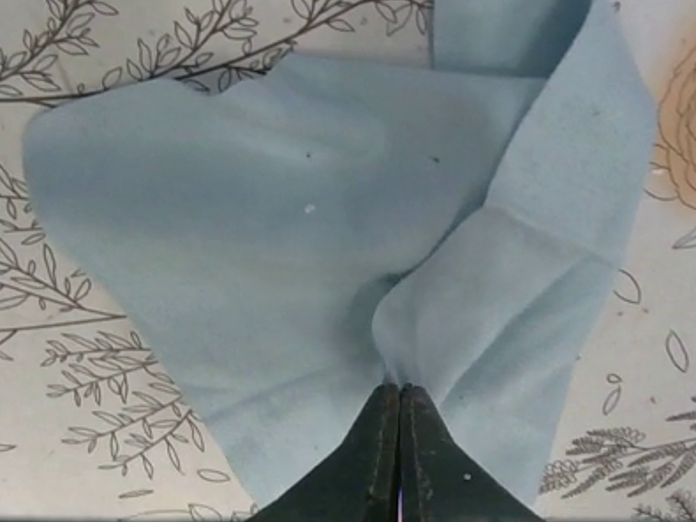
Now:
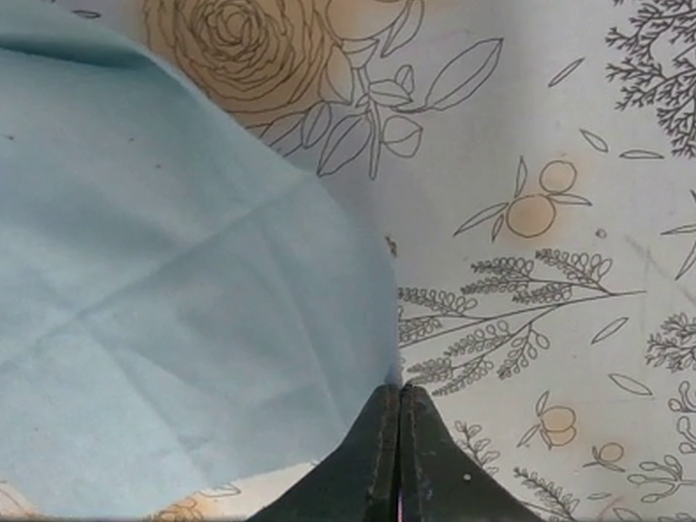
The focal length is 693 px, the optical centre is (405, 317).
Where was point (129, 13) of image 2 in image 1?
[660, 69]
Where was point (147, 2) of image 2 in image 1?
[682, 64]
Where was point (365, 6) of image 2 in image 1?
out of view
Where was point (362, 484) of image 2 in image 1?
on the gripper
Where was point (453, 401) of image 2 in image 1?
out of view
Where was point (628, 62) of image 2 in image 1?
out of view
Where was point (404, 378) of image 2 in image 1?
out of view
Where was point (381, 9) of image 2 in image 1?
out of view
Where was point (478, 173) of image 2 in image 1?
out of view
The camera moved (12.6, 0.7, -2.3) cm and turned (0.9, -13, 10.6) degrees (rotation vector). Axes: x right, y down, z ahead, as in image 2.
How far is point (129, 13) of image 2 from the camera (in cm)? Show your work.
In image 1: (660, 69)
Lens distortion: small
Corrected for the turn = (660, 69) rotated by (-0.9, 13, -10.6) degrees = (797, -8)
Parallax in x = 797 - 129 = 668 px
Pixels from centre = 797 - 405 = 392 px
Depth = (focal length * move right - pixels from centre * move ahead) / parallax = (693 * 12.6 - 392 * (-2.3)) / 668 = (8731.8 - (-901.6)) / 668 = 9633.4 / 668 = 14.4 cm
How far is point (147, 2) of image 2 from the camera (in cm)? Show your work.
In image 1: (682, 64)
Lens distortion: small
Corrected for the turn = (682, 64) rotated by (-0.9, 13, -10.6) degrees = (823, -21)
Parallax in x = 823 - 147 = 676 px
Pixels from centre = 823 - 405 = 418 px
Depth = (focal length * move right - pixels from centre * move ahead) / parallax = (693 * 12.6 - 418 * (-2.3)) / 676 = (8731.8 - (-961.4)) / 676 = 9693.2 / 676 = 14.3 cm
